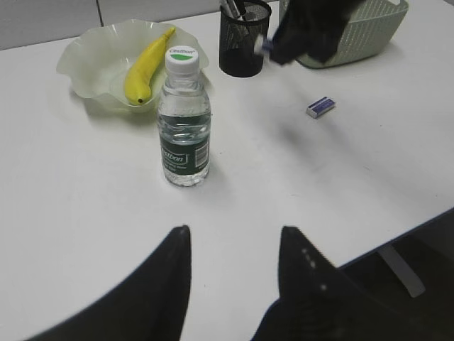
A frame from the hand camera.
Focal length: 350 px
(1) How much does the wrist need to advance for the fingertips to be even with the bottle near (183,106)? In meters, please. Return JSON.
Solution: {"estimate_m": 0.239}
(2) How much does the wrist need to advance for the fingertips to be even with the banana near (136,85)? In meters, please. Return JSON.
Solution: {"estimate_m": 0.370}
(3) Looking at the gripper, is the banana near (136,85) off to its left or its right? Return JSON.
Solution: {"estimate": "left"}
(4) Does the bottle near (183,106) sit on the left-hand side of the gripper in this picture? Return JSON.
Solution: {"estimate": true}
